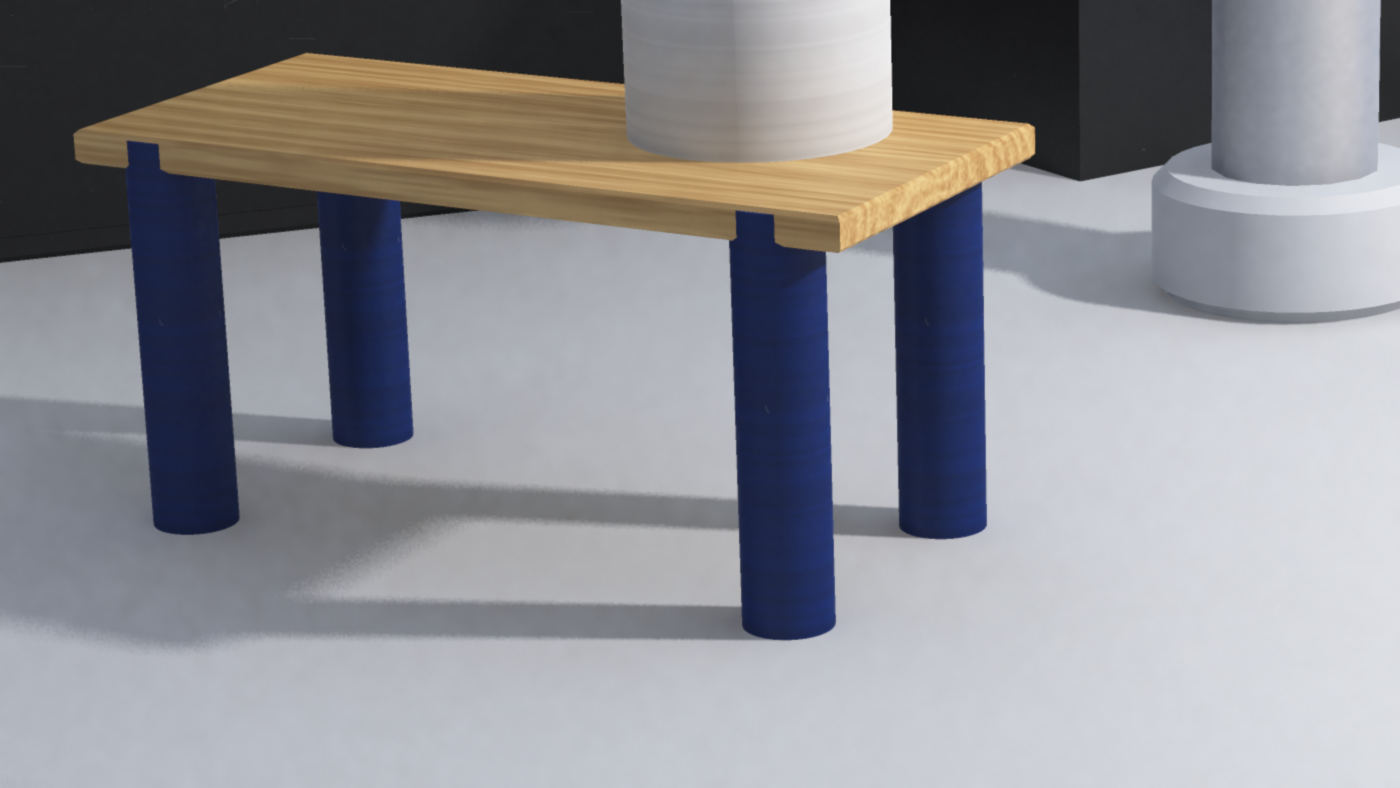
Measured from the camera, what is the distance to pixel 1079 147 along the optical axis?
4.015 feet

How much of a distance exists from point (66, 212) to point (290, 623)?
1.100 feet

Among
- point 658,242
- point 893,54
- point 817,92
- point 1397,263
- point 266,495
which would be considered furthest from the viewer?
point 893,54

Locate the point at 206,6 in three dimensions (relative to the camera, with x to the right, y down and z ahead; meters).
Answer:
(-0.145, -0.114, 1.161)

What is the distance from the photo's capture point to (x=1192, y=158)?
110.5 centimetres

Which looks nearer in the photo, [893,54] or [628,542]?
[628,542]

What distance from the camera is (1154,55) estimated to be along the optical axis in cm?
123.1

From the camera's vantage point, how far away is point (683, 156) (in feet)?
2.853

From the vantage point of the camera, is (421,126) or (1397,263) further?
(1397,263)

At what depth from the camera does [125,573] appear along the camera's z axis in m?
0.909

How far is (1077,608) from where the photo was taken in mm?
865

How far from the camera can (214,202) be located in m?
0.918

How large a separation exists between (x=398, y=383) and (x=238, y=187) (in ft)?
0.710

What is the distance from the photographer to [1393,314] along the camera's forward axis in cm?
107.5

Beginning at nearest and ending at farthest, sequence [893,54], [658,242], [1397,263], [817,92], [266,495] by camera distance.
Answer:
1. [817,92]
2. [266,495]
3. [1397,263]
4. [658,242]
5. [893,54]

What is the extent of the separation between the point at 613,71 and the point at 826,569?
0.386m

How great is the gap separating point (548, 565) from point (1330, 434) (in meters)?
0.205

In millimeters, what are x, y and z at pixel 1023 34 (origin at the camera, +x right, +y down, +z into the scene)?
(101, -112, 1238)

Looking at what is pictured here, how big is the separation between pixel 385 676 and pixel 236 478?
116 mm

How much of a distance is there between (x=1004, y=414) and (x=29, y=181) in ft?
1.079

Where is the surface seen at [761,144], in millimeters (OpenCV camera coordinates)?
(13, -54, 863)

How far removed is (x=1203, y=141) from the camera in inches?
49.21

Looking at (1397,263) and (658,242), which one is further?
(658,242)
